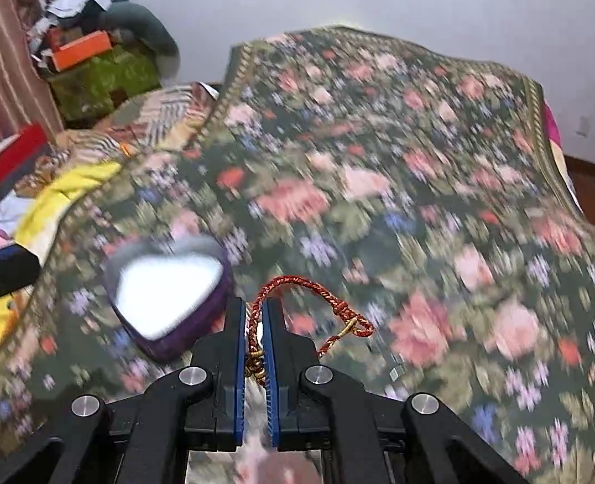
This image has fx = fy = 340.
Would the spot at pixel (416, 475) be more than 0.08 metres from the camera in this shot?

no

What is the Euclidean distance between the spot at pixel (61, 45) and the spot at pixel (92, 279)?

roughly 1.536 metres

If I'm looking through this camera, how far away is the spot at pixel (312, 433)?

roughly 0.068 metres

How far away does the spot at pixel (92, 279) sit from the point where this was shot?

roughly 0.276 metres

